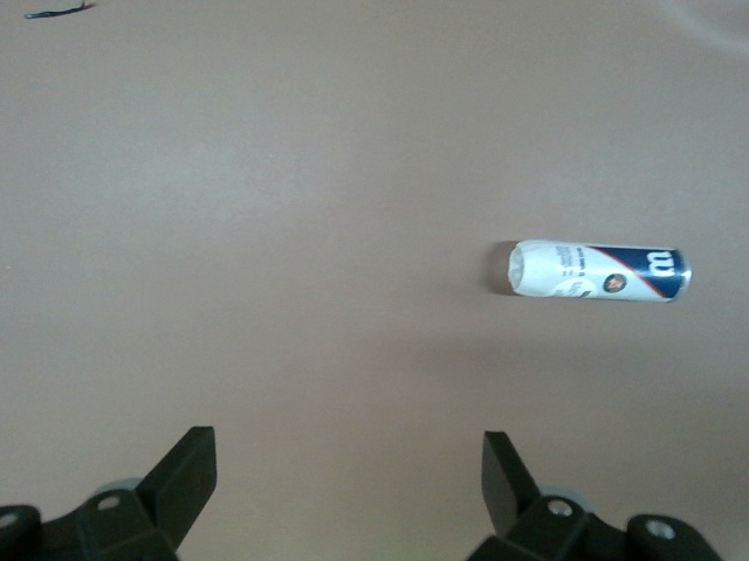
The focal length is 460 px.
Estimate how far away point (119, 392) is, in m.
0.639
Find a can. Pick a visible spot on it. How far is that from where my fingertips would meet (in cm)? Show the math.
Where the fingertips would meet: at (349, 456), depth ≈ 16.4 cm
Can: at (563, 269), depth ≈ 57.0 cm
Forward = object depth − fingertip depth = 57.0 − 16.4 = 40.6 cm
Right of the fingertips ≈ 24.4 cm
Down from the fingertips ≈ -8.3 cm
Distance = √(forward² + right² + down²) = √(40.6² + 24.4² + (-8.3)²) = 48.1 cm
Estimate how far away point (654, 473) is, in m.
0.691
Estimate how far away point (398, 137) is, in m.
0.611
